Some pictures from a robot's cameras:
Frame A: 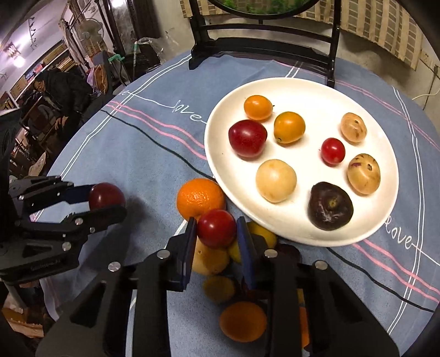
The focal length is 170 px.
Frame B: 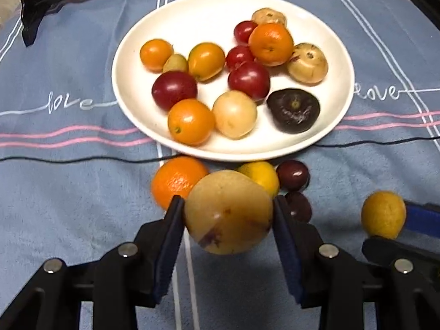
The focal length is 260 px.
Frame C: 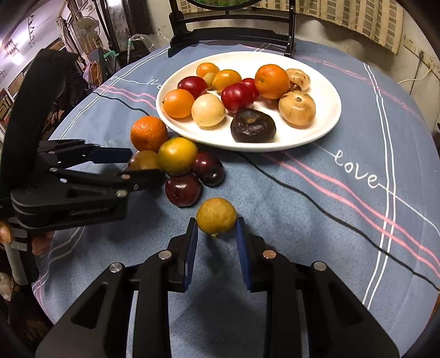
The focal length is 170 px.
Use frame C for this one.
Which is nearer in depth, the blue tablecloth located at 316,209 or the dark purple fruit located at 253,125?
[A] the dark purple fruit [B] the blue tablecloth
[B] the blue tablecloth

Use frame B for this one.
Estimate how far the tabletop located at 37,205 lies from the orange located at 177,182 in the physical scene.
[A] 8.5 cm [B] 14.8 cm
[B] 14.8 cm

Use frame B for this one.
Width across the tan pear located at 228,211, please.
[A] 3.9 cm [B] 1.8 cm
[A] 3.9 cm

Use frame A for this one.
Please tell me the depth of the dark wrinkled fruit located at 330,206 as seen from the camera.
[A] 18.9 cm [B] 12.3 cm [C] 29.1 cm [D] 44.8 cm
[B] 12.3 cm

